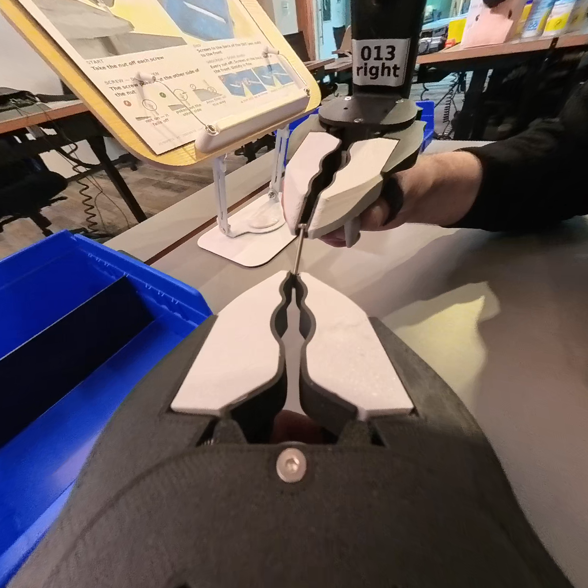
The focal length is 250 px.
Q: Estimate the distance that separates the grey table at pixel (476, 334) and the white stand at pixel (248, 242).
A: Around 34.1 cm.
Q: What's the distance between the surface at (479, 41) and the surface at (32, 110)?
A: Somewhere around 216.9 cm.
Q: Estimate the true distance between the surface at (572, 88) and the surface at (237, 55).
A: I get 222.6 cm.
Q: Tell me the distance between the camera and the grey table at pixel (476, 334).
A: Looks like 25.0 cm.
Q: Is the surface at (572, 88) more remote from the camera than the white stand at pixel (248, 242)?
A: yes
